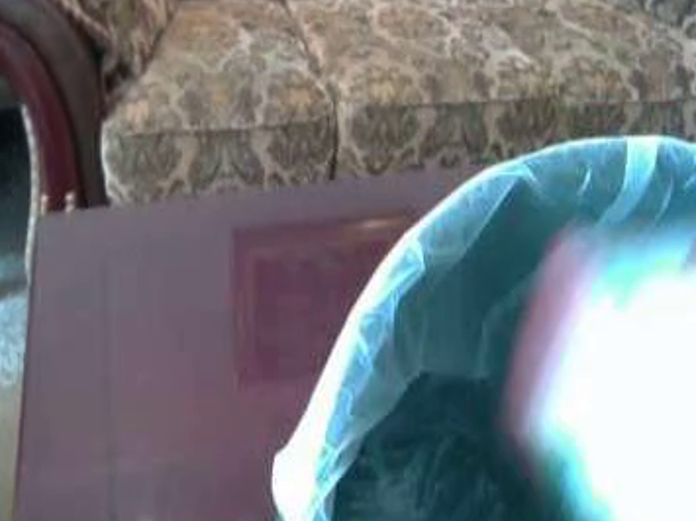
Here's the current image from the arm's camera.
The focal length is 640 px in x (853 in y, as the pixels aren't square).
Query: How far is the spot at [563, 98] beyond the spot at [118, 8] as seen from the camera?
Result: 0.22 meters
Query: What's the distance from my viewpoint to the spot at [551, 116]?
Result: 1.59 meters
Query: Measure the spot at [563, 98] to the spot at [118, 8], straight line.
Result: 1.02 meters
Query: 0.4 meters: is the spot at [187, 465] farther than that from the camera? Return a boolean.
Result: true
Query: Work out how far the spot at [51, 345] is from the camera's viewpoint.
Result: 0.76 meters
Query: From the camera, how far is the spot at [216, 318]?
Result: 0.82 meters
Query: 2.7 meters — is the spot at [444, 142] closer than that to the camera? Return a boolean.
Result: true
